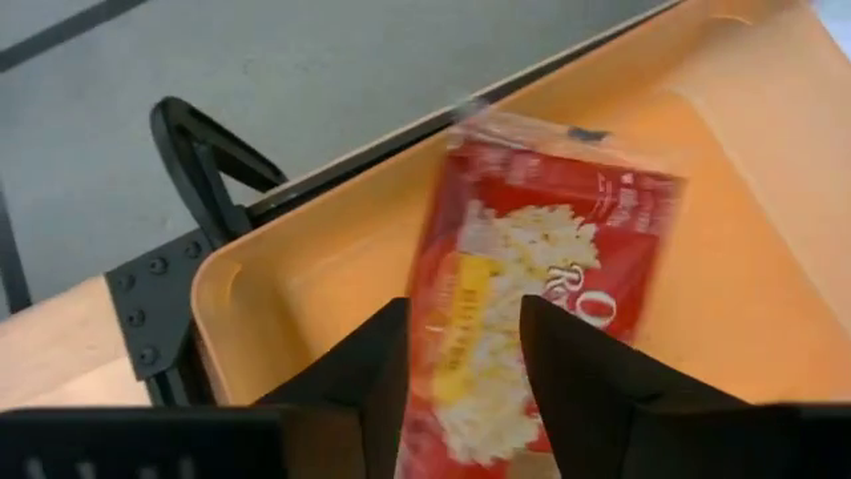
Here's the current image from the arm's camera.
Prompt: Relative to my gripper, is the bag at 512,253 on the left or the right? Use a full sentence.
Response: With respect to the fingers, the bag at 512,253 is located on the right.

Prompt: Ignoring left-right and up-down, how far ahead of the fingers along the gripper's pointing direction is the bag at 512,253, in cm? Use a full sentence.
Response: Moving straight along its axis, the tool tip reaches the level of the bag at 512,253 after 5.6cm.

